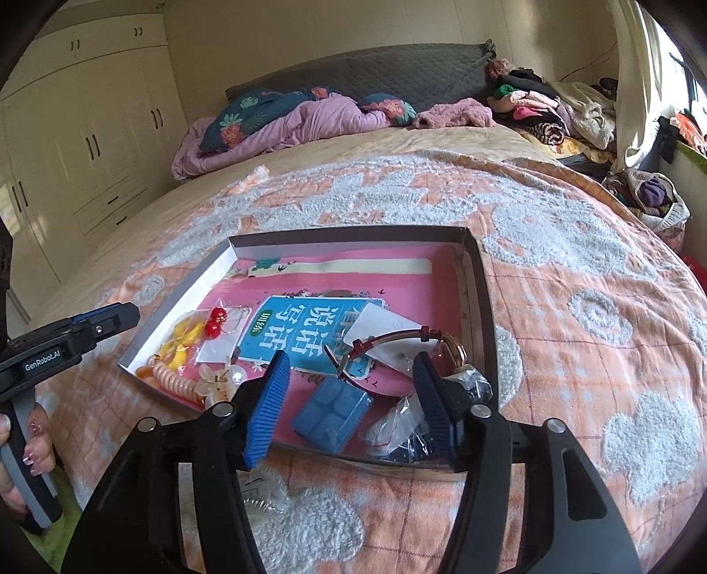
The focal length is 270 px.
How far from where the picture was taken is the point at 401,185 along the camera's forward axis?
48.4cm

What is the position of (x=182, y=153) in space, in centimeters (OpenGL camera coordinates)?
(-107.1, 86.8, -131.6)

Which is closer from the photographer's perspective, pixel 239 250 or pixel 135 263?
pixel 239 250

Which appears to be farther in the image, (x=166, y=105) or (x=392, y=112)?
(x=166, y=105)

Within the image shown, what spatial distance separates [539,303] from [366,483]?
201mm

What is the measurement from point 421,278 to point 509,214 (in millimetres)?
205

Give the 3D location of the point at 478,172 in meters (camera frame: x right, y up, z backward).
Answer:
(0.278, 0.259, -0.510)

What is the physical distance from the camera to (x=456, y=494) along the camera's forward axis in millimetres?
114

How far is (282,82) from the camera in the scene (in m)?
1.619

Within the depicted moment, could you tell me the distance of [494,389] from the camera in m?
0.123

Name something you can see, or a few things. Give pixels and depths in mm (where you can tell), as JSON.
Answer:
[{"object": "shallow cardboard box", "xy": [348, 232], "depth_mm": 298}, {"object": "small clear bag", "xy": [261, 500]}, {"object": "small blue case", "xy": [333, 412], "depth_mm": 144}, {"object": "orange coil hair tie", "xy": [173, 382]}, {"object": "watch", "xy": [397, 340], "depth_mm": 185}, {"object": "wardrobe", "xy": [88, 133]}]

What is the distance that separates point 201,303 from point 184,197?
0.952 m

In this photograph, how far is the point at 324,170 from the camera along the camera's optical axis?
672 millimetres

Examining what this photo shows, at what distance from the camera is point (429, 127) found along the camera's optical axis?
42.83 inches

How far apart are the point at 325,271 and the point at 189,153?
5.196 feet

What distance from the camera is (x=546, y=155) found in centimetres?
60.6

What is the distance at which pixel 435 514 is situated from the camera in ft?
0.354

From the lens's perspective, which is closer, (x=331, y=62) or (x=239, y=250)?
(x=239, y=250)
